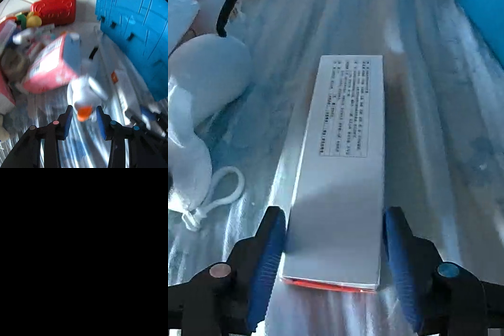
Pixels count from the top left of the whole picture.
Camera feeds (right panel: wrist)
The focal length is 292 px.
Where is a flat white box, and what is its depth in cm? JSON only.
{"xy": [340, 156], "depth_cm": 13.1}
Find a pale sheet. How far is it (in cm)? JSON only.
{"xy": [459, 194], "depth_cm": 13.4}
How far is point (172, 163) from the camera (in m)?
0.13
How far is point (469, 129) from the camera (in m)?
0.15
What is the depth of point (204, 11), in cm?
18.7
